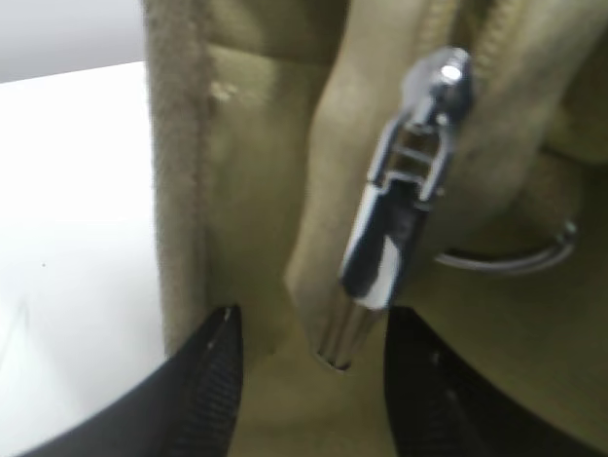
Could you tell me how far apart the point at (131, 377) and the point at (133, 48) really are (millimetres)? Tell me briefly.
It comes to 333 mm.
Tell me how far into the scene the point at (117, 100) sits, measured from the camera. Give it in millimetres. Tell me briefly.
Looks like 337 mm.
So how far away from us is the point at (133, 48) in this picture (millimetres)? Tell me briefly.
I'd say 422 mm.
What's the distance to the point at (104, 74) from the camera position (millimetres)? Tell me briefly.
363 mm from the camera.
